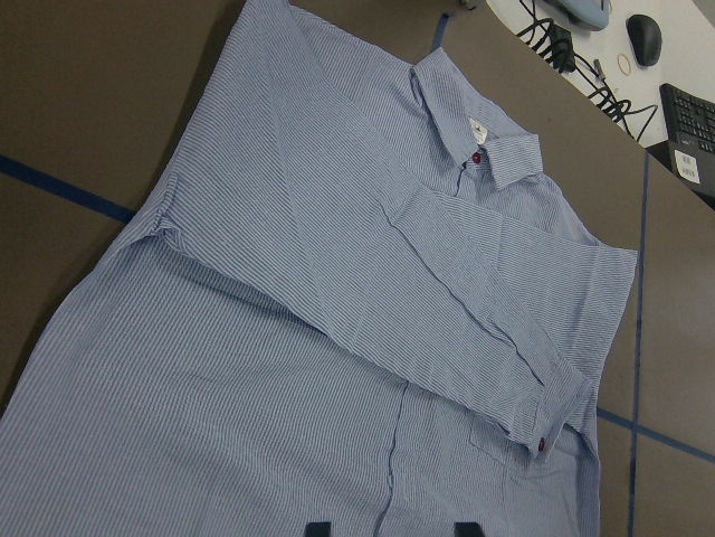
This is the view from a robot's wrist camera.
**What's the depth of point column 647, row 371 in this frame?**
It's 658 mm away.

**Can you tell how far point column 205, row 145 is from the camera?**
Its depth is about 366 mm.

**closest to cam between point column 381, row 186 and point column 32, row 38?**
Point column 32, row 38 is the nearer one.

**Distance between point column 183, row 480 and point column 205, row 145 please**
Best guess: 223 mm.

**the depth at point column 183, row 480?**
327 mm.

